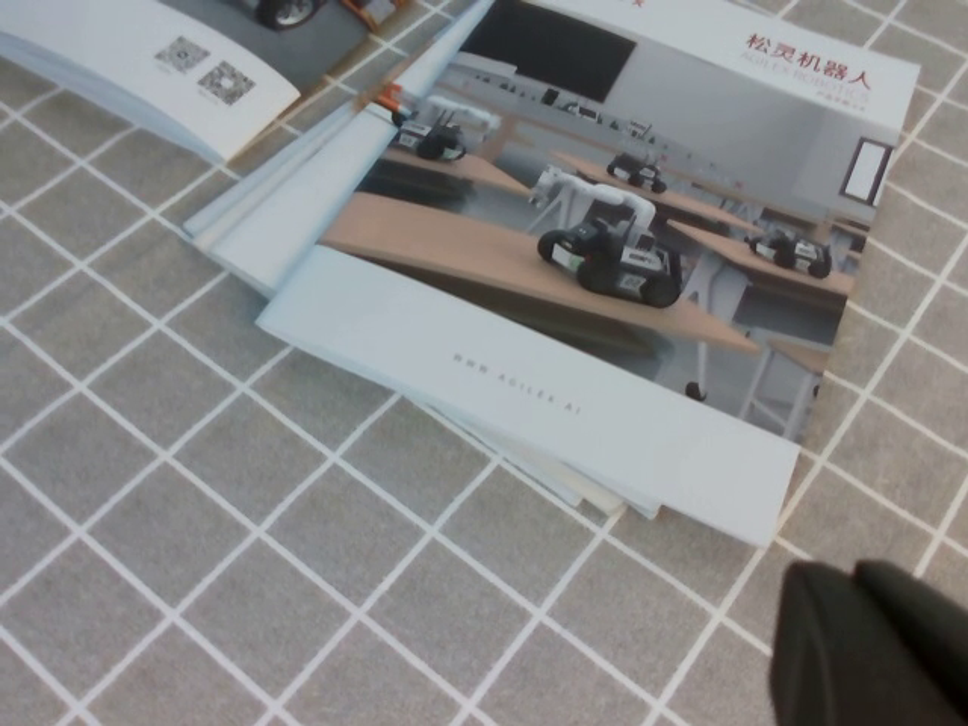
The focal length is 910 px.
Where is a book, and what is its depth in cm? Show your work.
Location: (593, 245)
Opposite edges: (329, 140), (842, 308)
Size in the image = sqrt((842 - 329)^2 + (308 - 140)^2) = 540 px
True size ≈ 23.5 cm
Distance = focal length * true size / size in the image = 910 * 23.5 / 540 = 39.6 cm
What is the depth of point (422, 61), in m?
0.447
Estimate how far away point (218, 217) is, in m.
0.392
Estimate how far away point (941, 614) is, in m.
0.099
